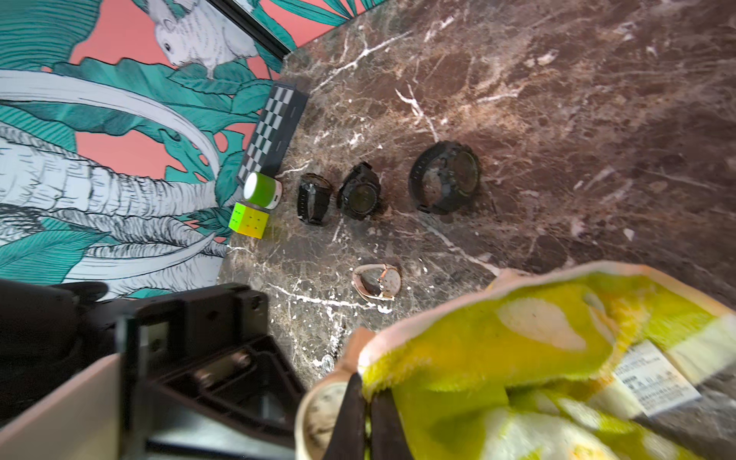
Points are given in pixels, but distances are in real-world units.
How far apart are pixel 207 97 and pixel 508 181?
709 millimetres

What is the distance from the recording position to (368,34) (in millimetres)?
464

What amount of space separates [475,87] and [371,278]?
24.9 centimetres

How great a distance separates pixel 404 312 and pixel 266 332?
174 mm

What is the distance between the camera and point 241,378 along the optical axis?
5.44 inches

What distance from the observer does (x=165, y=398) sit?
0.362ft

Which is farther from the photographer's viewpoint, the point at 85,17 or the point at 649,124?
the point at 85,17

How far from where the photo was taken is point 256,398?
0.465 ft

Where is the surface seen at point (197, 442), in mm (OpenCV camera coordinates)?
(-69, 80, 107)

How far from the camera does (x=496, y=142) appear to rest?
0.270m

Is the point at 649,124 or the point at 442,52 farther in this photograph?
the point at 442,52

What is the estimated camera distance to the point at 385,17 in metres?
0.440

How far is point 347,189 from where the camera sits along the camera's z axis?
1.098ft

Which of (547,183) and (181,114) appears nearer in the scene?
(547,183)

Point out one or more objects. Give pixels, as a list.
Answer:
- yellow-green cloth (498, 350)

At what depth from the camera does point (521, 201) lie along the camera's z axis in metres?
0.243

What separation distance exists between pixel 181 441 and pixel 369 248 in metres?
0.270

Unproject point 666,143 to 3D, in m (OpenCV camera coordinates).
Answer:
(0.221, -0.063, 0.188)
